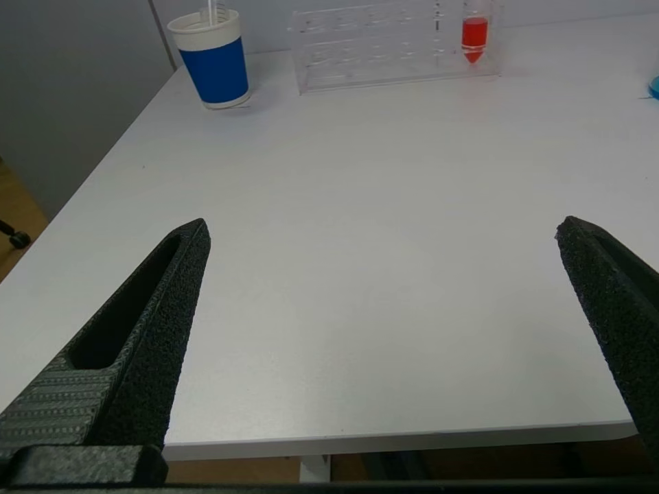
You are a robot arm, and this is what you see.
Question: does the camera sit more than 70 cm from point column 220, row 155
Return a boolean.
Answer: False

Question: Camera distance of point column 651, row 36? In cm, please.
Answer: 53.4

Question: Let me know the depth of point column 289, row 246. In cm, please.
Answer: 32.5

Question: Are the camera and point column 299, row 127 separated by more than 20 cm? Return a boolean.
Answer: True

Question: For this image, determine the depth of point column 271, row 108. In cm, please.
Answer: 51.4

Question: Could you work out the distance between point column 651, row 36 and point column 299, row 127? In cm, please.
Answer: 46.7

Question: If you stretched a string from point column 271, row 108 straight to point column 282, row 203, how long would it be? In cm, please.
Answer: 19.6

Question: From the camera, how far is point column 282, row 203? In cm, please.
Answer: 36.6

